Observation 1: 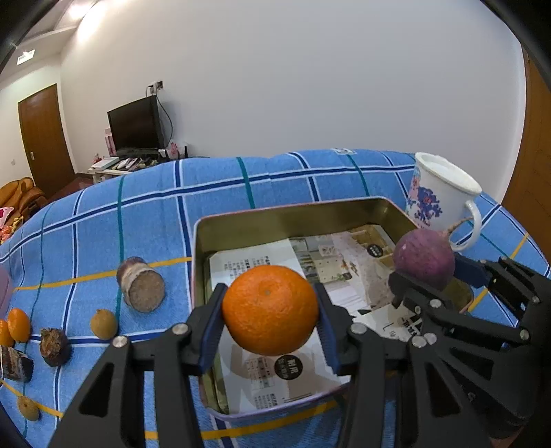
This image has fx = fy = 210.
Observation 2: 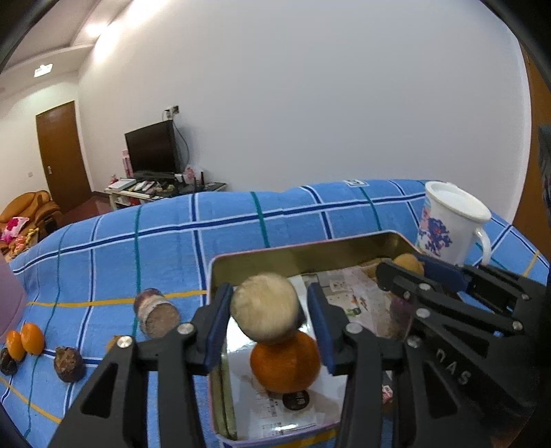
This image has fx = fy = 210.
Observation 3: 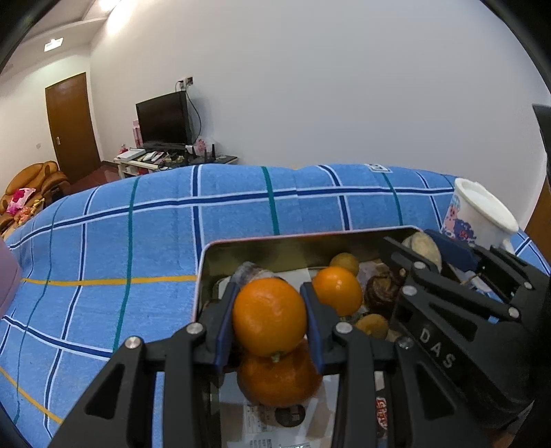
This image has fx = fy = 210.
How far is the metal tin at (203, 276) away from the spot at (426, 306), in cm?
13.0 cm
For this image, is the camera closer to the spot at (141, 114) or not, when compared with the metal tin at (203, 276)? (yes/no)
no
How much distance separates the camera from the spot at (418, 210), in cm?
22.3 cm
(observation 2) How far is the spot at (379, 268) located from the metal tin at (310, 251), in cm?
7.7 cm
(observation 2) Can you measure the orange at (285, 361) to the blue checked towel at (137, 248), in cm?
20.9 cm
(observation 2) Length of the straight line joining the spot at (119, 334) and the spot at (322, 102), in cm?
120.7 cm
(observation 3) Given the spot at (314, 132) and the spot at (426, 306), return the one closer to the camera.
the spot at (426, 306)
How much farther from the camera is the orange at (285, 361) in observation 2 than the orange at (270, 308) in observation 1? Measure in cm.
2.3 cm
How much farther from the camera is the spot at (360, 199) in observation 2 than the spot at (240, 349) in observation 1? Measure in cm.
13.3 cm
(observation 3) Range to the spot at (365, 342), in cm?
6.7 cm
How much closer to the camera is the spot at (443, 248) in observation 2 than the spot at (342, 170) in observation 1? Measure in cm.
7.3 cm
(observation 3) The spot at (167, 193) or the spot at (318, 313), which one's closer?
the spot at (318, 313)
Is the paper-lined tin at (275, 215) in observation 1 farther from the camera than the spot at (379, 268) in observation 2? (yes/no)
yes
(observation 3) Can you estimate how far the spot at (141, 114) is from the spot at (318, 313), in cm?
221.5 cm
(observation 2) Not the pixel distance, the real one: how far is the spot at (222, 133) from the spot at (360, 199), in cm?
130.1 cm
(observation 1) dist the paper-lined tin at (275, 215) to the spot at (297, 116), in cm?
106.9 cm
